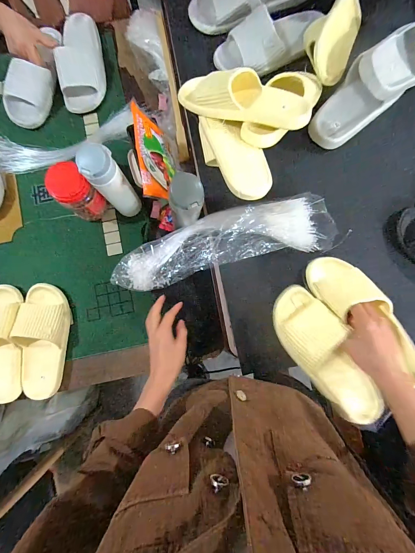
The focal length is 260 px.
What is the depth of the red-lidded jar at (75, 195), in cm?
60.6
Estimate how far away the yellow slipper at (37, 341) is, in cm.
61.6
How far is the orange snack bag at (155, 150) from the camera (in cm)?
53.8
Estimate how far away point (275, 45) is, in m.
0.54
